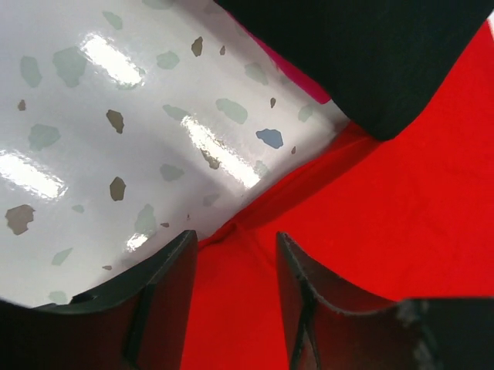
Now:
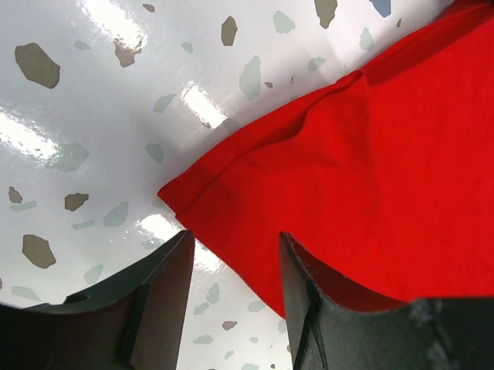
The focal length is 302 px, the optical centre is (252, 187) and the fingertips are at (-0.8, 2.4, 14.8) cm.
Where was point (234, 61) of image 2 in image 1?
[126, 212]
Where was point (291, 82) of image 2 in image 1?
[187, 219]
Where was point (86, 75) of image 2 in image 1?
out of view
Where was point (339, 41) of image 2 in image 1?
[232, 176]
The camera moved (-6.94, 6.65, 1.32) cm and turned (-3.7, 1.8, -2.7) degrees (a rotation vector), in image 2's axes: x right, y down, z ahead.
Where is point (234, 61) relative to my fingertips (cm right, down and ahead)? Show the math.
In image 1: (126, 212)
Lens distortion: small
Without the rotation = (126, 212) rotated by (3.7, -1.8, 2.7) degrees = (114, 186)
Parallax in y = 186 - 61 = 125 px
Pixels from centre = 186 - 187 = -1 px
Depth = (focal length * move down - pixels from centre * move ahead) / parallax = (302 * 6.65 - (-1) * 1.32) / 125 = (2008.3 - (-1.32)) / 125 = 2009.62 / 125 = 16.1 cm
Right of the camera = (x - centre x) * depth / focal length = (234 - 252) * 16.1 / 302 = -1.0 cm
Down from the camera = (y - centre y) * depth / focal length = (61 - 187) * 16.1 / 302 = -6.7 cm
Offset = (right, down, depth) - fingertips = (-1.0, -6.7, 16.1) - (-0.8, 2.4, 14.8) = (-0.2, -9.1, 1.3) cm
Between the fingers? no
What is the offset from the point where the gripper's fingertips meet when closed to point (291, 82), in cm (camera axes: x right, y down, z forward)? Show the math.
In image 1: (187, 219)
Lens distortion: small
Without the rotation = (187, 219) rotated by (3.7, -1.8, 2.7) degrees = (176, 196)
Parallax in x = 176 - 291 = -115 px
Pixels from centre = 176 - 252 = -76 px
Depth = (focal length * move right - pixels from centre * move ahead) / parallax = (302 * (-6.94) - (-76) * 1.32) / (-115) = (-2095.88 - (-100.32)) / (-115) = -1995.56 / (-115) = 17.4 cm
Right of the camera = (x - centre x) * depth / focal length = (291 - 252) * 17.4 / 302 = 2.2 cm
Down from the camera = (y - centre y) * depth / focal length = (82 - 187) * 17.4 / 302 = -6.0 cm
Offset = (right, down, depth) - fingertips = (2.2, -6.0, 17.4) - (-0.8, 2.4, 14.8) = (3.0, -8.4, 2.6) cm
Between the fingers? no
